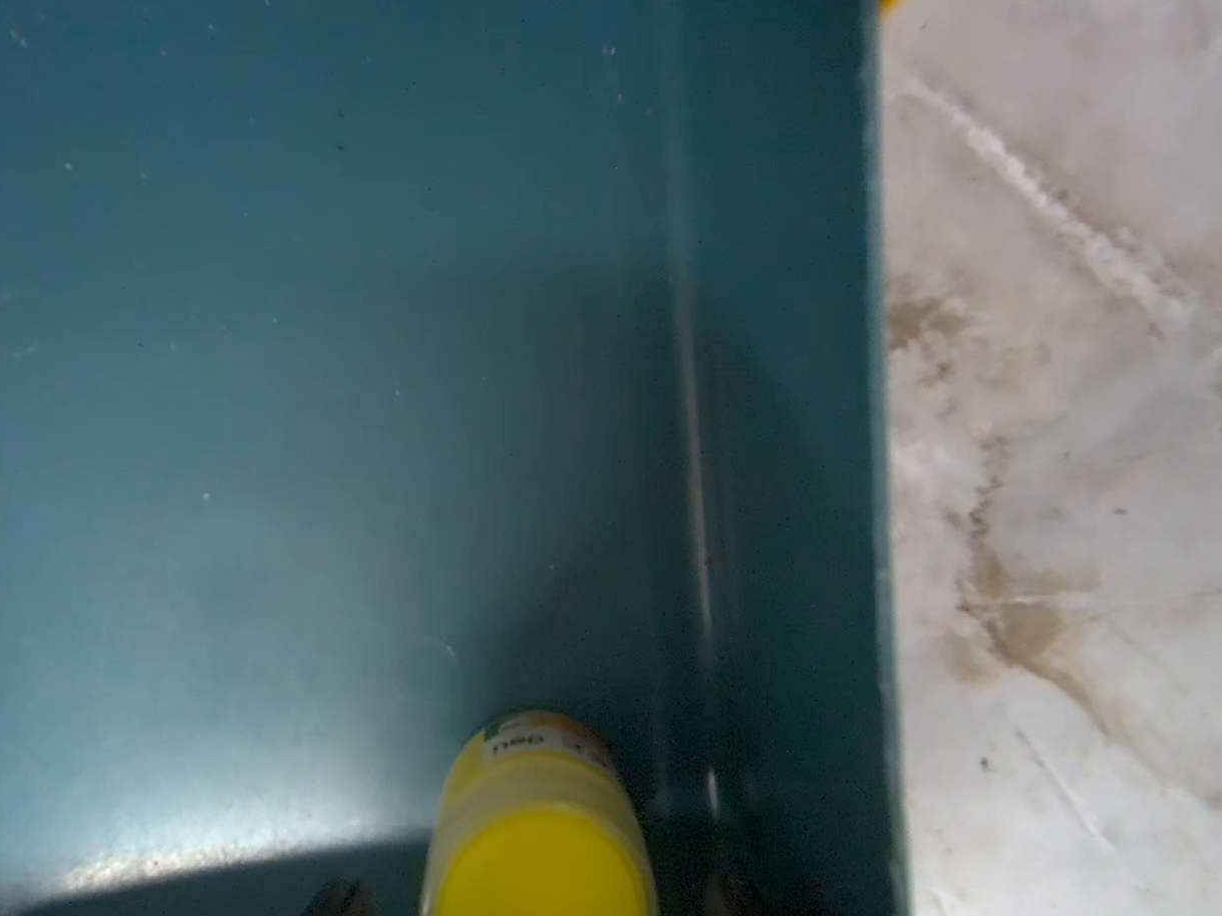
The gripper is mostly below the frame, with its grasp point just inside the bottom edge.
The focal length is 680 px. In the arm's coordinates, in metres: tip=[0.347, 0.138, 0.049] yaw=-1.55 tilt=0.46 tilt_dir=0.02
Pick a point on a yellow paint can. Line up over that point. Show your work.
Yellow paint can: pixel (536, 899)
Spot straight below the gripper: (543, 911)
Offset right in the image ~ -0.001 m
Offset up in the image ~ 0.003 m
Image right, in the arm's axes = (cos(yaw), sin(yaw)) = (cos(-1.55), sin(-1.55)) = (0.021, -1.000)
Image up, in the arm's axes = (-sin(yaw), cos(yaw)) = (1.000, 0.021)
Move = offset right * image right + offset up * image up = -0.001 * (0.021, -1.000) + 0.003 * (1.000, 0.021) = (0.003, 0.001) m
Goal = tip + move = (0.347, 0.138) + (0.003, 0.001) = (0.350, 0.139) m
Distance to move = sqrt(0.003**2 + 0.001**2) = 0.003 m
Lined up before moving (within 0.02 m)? 0.003 < 0.02, so yes
